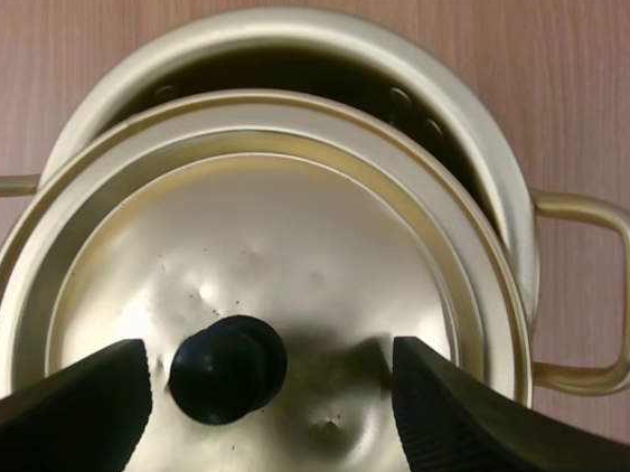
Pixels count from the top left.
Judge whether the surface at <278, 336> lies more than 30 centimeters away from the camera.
No.
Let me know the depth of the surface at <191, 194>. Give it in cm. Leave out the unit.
13.2
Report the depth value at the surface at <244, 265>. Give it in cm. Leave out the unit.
12.9
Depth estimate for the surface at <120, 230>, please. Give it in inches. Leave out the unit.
5.3
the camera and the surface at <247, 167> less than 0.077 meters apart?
No.
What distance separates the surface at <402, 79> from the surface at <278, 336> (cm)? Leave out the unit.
8.5
